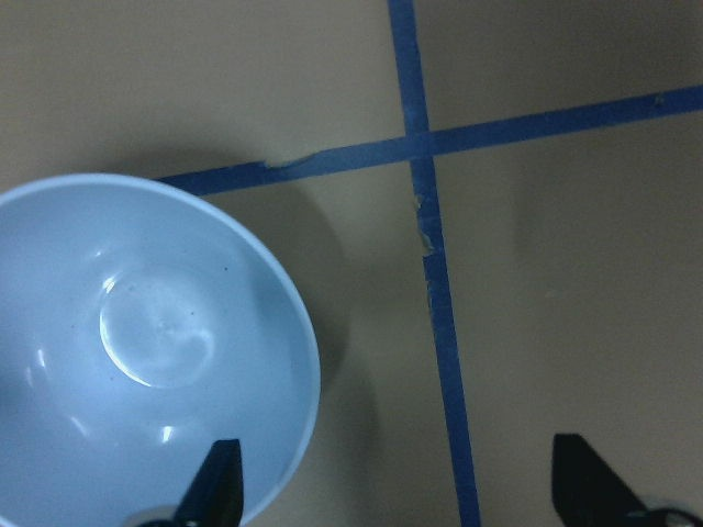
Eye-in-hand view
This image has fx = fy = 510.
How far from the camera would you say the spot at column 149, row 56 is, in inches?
7.8 inches
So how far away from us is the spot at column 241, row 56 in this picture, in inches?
7.9 inches
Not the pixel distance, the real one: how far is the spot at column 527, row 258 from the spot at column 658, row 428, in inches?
4.2 inches
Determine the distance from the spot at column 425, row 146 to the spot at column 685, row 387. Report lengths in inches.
6.5 inches
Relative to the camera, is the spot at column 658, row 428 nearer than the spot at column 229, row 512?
no
